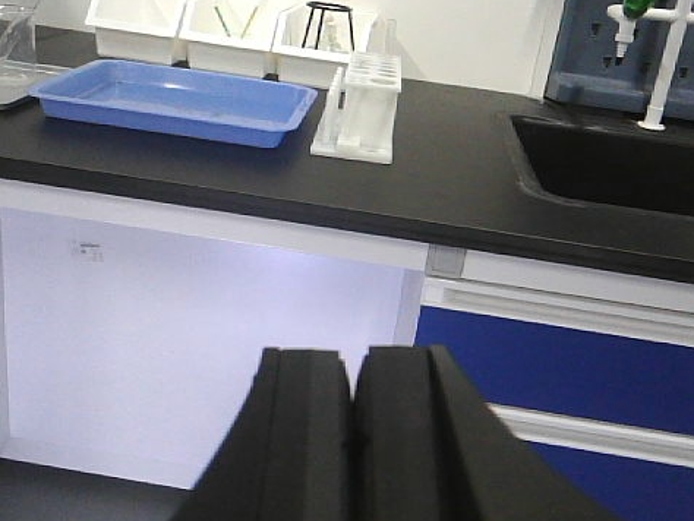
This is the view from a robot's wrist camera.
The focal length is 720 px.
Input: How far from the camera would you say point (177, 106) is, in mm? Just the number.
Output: 1010
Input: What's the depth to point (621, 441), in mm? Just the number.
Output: 803
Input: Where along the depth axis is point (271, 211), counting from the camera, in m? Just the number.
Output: 0.721
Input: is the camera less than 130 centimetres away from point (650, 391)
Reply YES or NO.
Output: YES
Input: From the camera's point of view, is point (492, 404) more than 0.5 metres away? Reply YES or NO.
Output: YES
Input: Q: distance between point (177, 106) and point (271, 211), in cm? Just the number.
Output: 37.2
